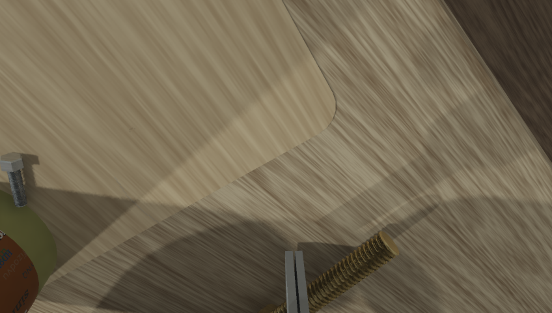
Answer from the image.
The distance of pixel (474, 97) from the bolt near (14, 177) is about 16.5 centimetres.
The bolt near (14, 177) sits 12.4 centimetres from the camera.
The distance of pixel (135, 106) from pixel (333, 169) is about 7.5 centimetres.
The distance from the camera to pixel (390, 201) comes out to 14.6 centimetres.
Between pixel (514, 97) and pixel (135, 106), the one lying at greater depth is pixel (514, 97).
Pixel (51, 231) appears at a camera distance of 14.3 centimetres.
Looking through the camera, pixel (333, 169) is about 13.7 centimetres away.
